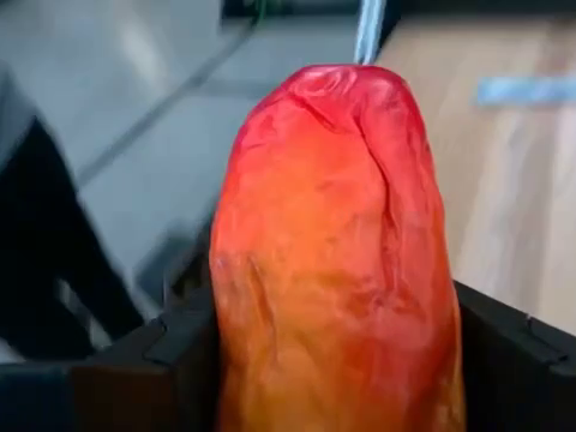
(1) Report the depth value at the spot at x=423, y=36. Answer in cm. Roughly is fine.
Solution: ~45 centimetres
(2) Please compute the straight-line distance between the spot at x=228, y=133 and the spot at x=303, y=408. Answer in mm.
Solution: ~1904 millimetres
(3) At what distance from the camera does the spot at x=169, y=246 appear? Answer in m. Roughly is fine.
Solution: ~0.23 metres
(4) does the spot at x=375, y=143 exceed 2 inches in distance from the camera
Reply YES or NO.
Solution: YES
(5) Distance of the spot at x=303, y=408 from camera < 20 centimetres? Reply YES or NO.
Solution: YES
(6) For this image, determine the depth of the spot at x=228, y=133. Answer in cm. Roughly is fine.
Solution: ~190 centimetres
